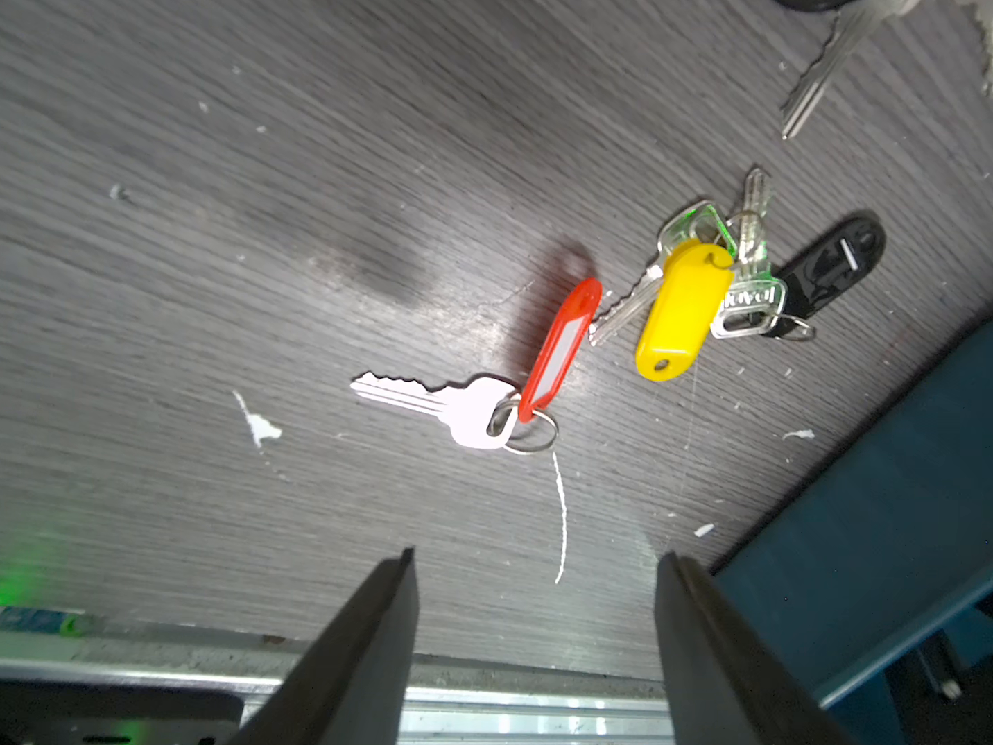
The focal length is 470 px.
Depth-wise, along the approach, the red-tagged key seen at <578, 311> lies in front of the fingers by 60 millimetres.
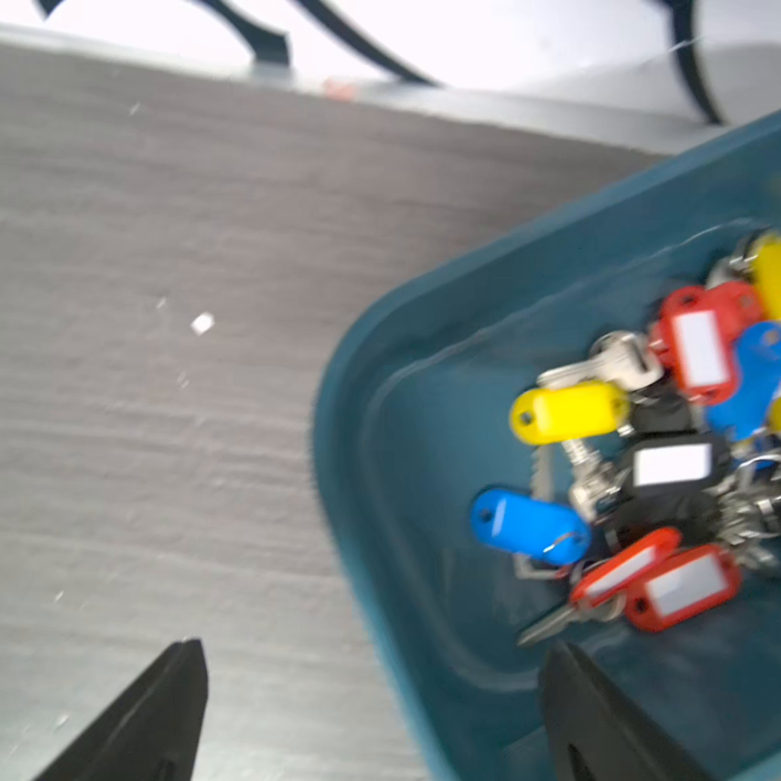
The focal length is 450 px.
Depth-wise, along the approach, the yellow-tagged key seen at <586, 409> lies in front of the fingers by 114 millimetres.
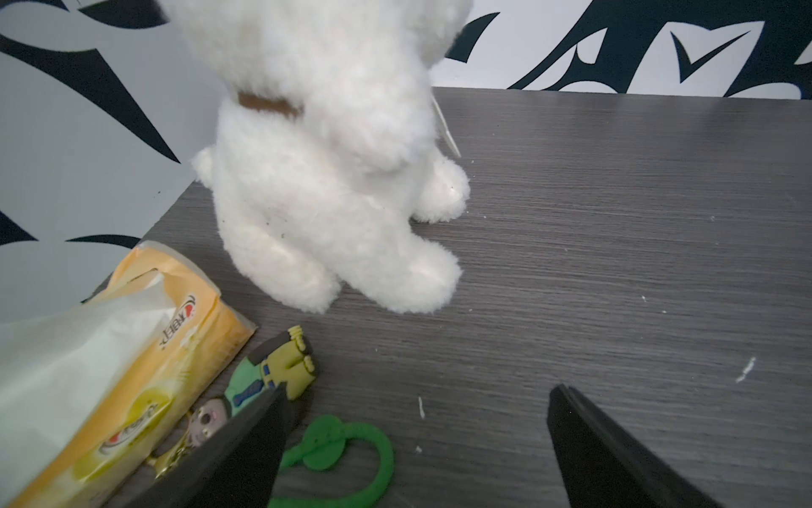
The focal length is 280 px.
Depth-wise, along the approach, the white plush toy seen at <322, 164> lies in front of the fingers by 63 millimetres.
